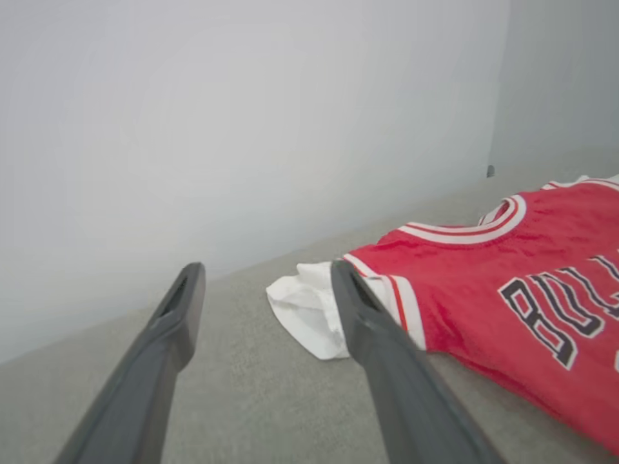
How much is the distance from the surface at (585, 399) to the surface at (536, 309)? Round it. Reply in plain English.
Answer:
In the real scene, the surface at (585, 399) and the surface at (536, 309) are separated by 7 cm, point to point.
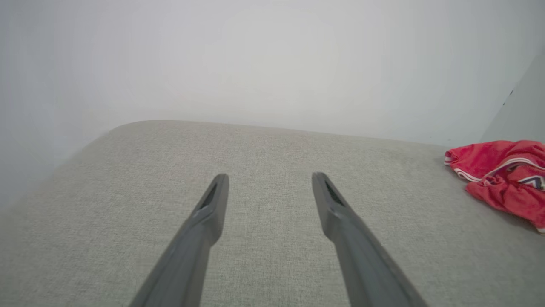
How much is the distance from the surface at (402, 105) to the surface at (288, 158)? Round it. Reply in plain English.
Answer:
In the real scene, the surface at (402, 105) and the surface at (288, 158) are separated by 46 cm, point to point.
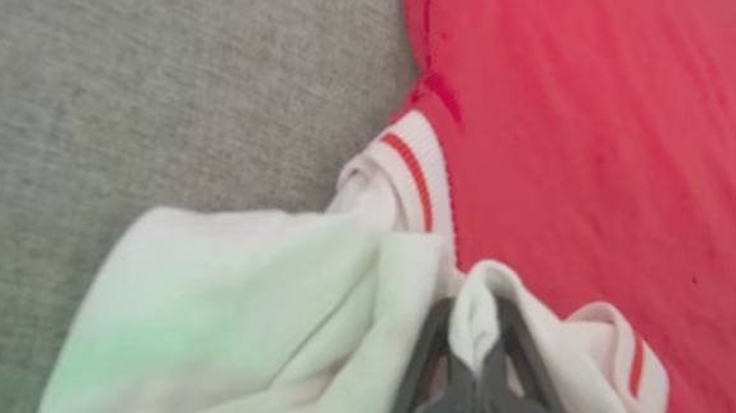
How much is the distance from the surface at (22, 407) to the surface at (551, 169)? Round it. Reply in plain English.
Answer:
In the real scene, the surface at (22, 407) and the surface at (551, 169) are separated by 13 cm, point to point.
